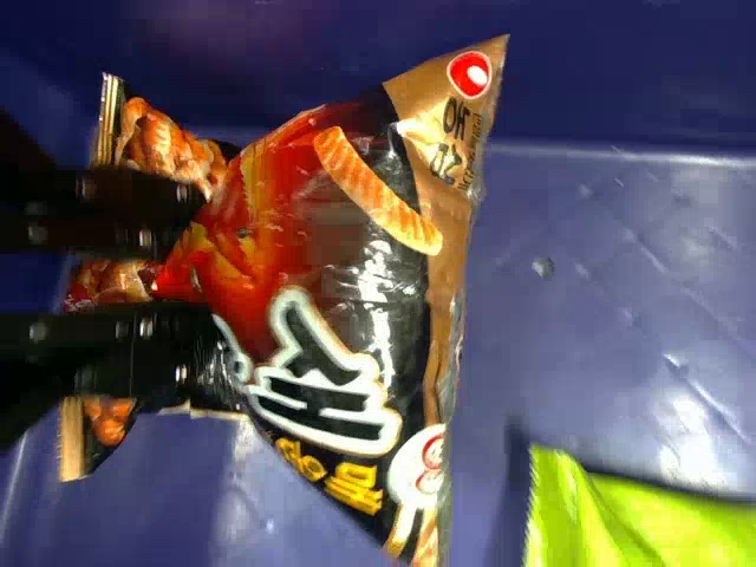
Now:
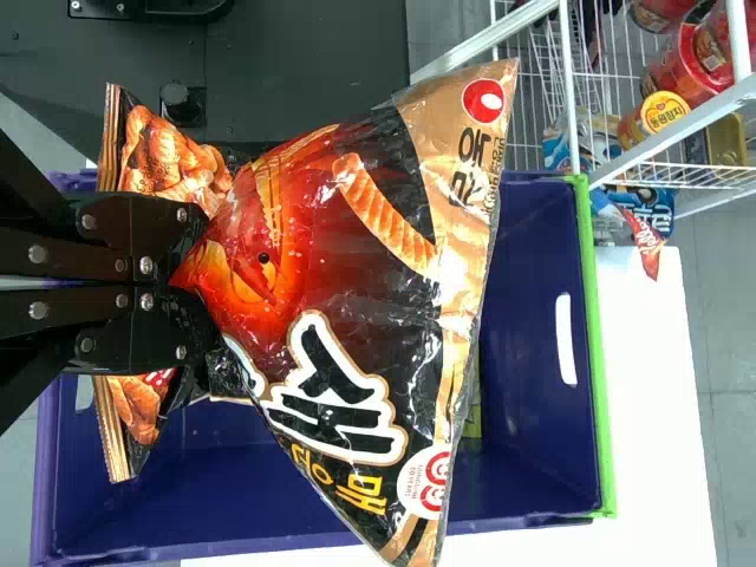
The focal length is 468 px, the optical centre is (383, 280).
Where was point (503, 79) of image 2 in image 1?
moved
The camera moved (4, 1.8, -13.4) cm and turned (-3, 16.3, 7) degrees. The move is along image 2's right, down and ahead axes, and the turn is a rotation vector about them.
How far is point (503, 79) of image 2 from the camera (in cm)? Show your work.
Match in image 1: it moved, so can't triangulate
Depth by eye: about 13.4 cm
